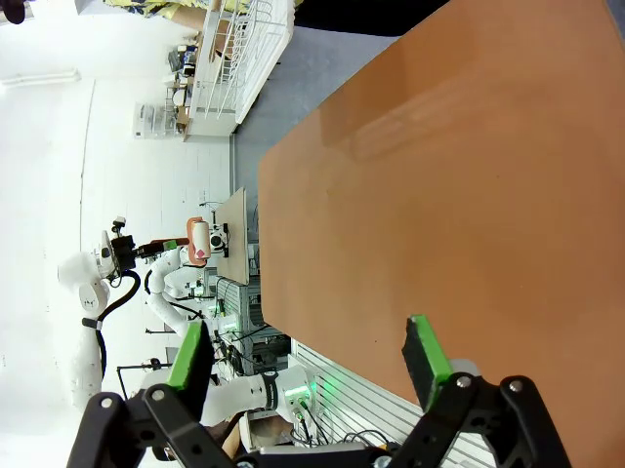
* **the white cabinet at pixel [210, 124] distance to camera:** 402.4 cm
